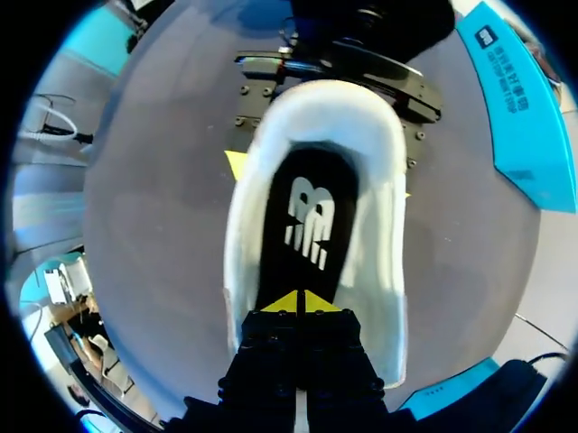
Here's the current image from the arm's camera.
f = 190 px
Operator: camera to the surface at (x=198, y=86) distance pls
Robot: roughly 14.7cm
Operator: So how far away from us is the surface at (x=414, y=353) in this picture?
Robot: roughly 18.4cm
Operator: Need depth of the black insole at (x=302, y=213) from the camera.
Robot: roughly 12.1cm
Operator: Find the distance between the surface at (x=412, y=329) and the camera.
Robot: roughly 17.8cm
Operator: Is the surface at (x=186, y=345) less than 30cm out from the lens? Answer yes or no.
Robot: yes
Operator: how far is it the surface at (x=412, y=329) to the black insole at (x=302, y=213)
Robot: roughly 20.3cm
